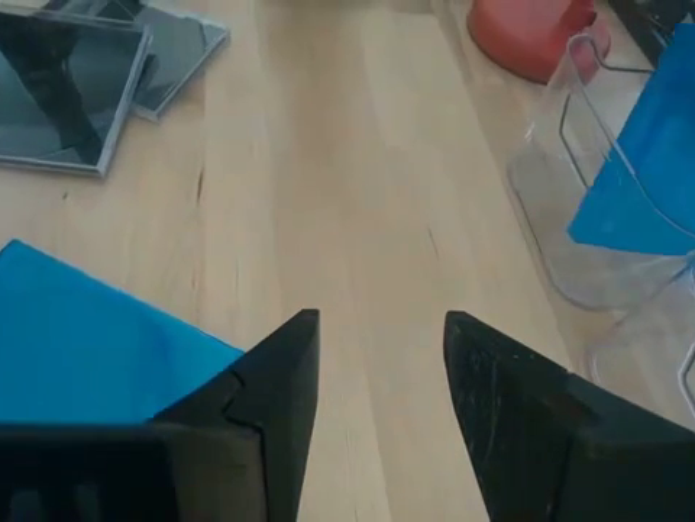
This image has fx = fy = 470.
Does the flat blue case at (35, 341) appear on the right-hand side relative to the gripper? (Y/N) N
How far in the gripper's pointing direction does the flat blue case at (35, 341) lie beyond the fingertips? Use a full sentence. Ignoring sideways offset, the flat blue case at (35, 341) is ahead of the fingertips along the tool axis by 12.8 cm.
